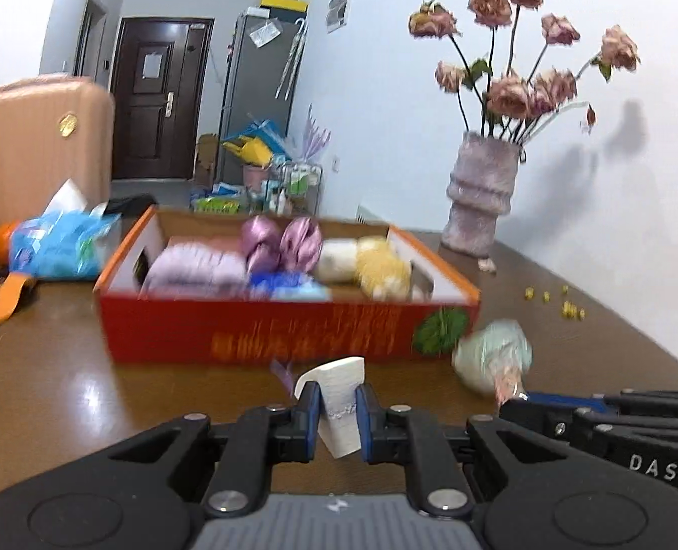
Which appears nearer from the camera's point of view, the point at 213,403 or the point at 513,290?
the point at 213,403

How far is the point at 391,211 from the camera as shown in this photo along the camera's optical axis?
4.845ft

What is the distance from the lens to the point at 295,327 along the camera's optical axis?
28.6 cm

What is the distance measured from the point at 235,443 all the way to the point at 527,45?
1081 millimetres

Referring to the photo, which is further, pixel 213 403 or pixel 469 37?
pixel 469 37

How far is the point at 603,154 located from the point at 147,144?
4.689 m

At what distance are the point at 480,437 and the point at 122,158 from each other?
4966mm

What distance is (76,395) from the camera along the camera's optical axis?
8.66 inches

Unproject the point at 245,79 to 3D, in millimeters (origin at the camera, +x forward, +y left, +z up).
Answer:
(2668, 745, 1585)

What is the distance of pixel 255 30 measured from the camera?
2.502 m

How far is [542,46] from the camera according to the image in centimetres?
72.0

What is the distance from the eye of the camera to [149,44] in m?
3.495

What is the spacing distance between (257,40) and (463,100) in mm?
2260

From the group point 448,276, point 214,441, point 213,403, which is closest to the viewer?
point 214,441

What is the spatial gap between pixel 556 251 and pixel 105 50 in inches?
182.87

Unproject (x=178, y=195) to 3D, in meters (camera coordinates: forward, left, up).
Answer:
(3.666, 1.694, 0.858)

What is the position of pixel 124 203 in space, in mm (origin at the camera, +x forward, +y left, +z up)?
(1058, 690, 240)

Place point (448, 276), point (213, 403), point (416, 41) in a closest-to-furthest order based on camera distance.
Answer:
point (213, 403)
point (448, 276)
point (416, 41)

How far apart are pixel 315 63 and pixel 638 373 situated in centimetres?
263.3

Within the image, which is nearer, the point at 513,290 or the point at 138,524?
the point at 138,524

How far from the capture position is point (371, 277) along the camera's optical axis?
0.433 metres

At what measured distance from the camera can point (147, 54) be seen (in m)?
3.544

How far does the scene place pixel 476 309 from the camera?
0.333 m
